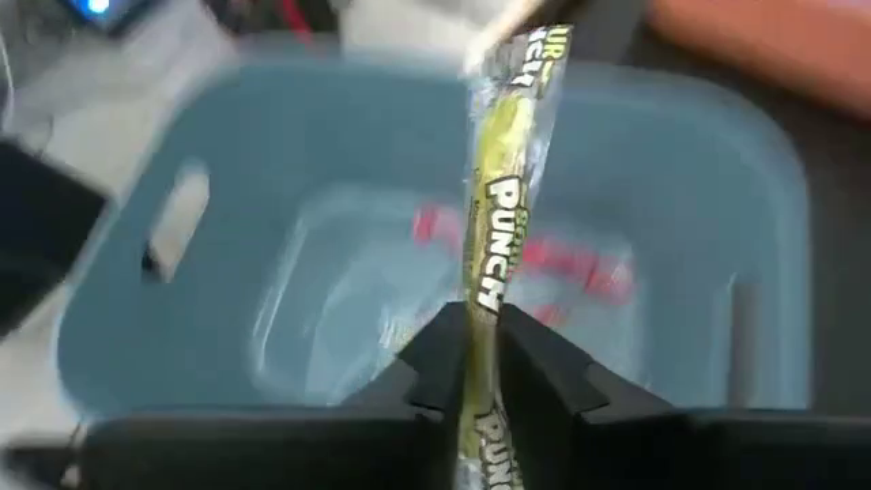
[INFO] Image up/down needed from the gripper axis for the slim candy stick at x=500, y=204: Up
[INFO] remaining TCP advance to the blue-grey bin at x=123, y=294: 9 cm
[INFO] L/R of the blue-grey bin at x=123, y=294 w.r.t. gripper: Left
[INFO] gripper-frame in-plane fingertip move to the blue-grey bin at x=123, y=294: 16 cm to the left / 4 cm down
